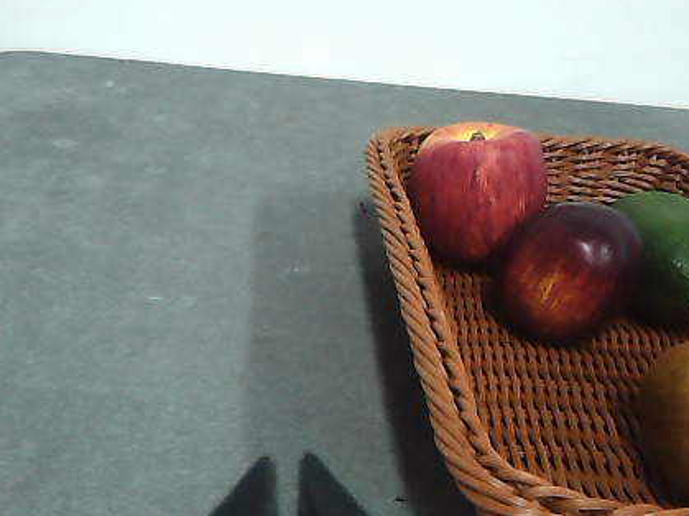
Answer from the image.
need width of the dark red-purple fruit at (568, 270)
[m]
Close to 0.056m.
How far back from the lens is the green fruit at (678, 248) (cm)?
Somewhere near 34.0cm.
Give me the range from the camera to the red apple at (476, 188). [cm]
The red apple at (476, 188) sits about 36.2cm away.
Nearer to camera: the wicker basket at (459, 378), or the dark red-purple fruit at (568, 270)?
The nearer one is the wicker basket.
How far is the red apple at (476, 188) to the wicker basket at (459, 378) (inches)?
Looks like 6.1in.
